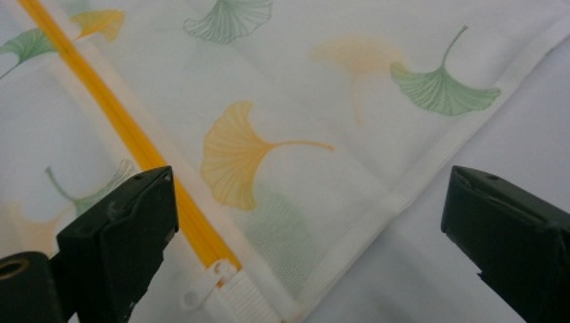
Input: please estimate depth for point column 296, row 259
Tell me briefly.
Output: From the lens, point column 296, row 259 is about 12.5 centimetres away.
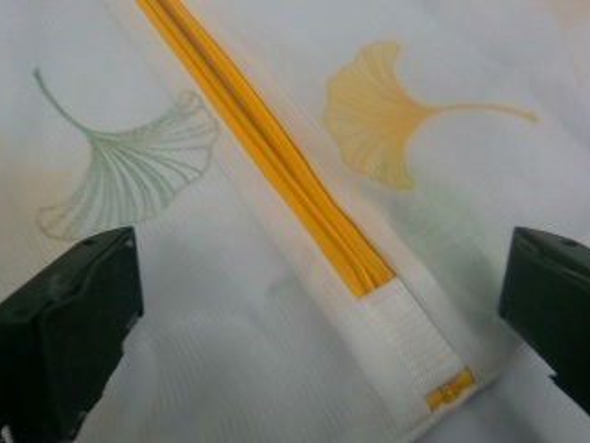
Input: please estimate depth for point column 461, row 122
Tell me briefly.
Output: From the lens, point column 461, row 122 is about 12.3 centimetres away.
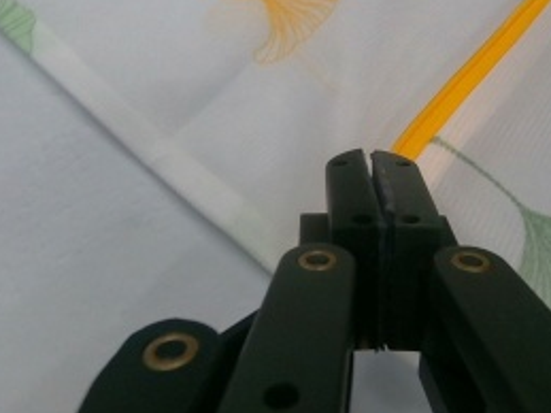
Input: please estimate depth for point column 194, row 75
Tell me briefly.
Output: From the lens, point column 194, row 75 is about 15.9 centimetres away.
